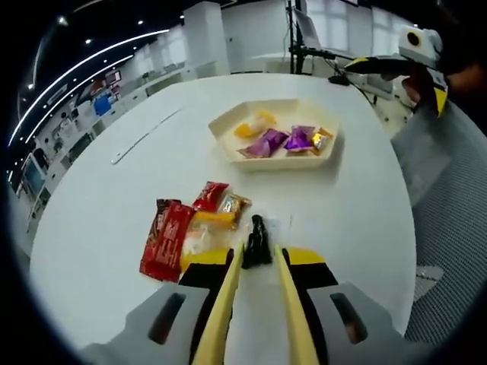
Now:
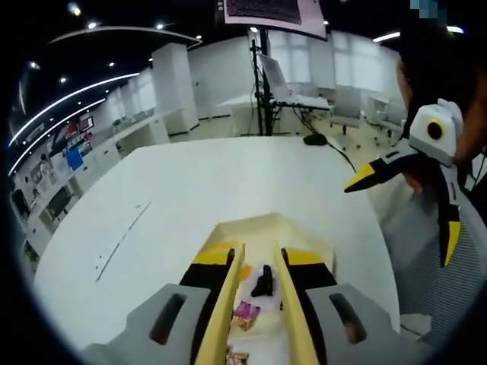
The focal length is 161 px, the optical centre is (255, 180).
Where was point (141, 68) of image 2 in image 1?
[171, 25]
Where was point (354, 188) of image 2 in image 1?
[353, 71]
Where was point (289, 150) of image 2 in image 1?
[313, 86]
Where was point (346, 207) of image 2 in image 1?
[358, 117]
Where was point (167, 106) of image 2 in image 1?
[199, 59]
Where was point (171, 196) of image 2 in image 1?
[205, 102]
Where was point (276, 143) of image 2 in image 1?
[301, 79]
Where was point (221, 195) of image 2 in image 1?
[250, 99]
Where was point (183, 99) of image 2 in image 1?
[216, 53]
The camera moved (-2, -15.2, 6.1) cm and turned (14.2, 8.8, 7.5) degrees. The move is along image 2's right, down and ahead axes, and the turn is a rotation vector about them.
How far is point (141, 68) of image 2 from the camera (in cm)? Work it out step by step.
In image 1: (171, 25)
Lens distortion: too large to triangulate
Depth ≈ 310.7 cm
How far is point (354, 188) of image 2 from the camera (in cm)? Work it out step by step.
In image 1: (353, 71)
Lens distortion: too large to triangulate
Depth ≈ 17.8 cm
